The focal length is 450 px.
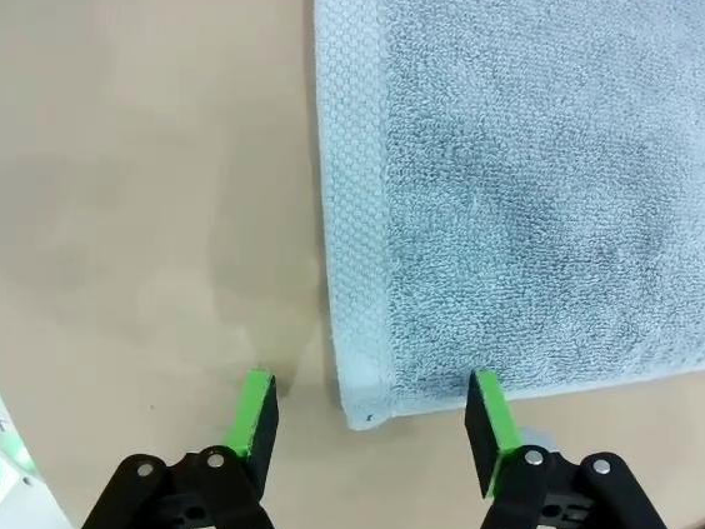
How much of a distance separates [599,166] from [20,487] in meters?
0.525

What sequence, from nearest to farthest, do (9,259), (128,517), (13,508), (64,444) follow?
(128,517) < (9,259) < (64,444) < (13,508)

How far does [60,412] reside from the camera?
15.9 cm

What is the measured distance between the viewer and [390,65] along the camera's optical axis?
0.117m

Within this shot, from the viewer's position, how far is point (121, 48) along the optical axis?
110 mm

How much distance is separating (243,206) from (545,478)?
0.109 metres

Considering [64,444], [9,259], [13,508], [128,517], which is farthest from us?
[13,508]

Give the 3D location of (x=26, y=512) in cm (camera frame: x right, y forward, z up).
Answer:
(-32.5, 31.4, -24.3)

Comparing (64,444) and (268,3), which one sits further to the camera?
(64,444)

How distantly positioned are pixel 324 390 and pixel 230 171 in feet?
0.269

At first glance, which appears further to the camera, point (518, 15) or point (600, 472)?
point (518, 15)

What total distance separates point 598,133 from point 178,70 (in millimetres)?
128

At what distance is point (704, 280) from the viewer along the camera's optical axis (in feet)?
0.479

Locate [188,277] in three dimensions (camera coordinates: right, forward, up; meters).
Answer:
(-0.052, 0.138, -0.004)

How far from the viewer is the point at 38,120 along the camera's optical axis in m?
0.116

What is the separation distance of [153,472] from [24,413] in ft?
0.418

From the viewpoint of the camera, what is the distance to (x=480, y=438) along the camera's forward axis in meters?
0.119

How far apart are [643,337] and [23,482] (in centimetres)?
52.0

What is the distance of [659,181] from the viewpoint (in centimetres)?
13.0

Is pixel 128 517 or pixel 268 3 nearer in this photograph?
pixel 128 517

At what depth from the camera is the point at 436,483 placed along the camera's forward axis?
6.99 inches

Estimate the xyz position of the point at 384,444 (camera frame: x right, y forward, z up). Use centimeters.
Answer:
(1.2, 16.7, -7.0)

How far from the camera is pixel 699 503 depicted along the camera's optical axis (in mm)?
214
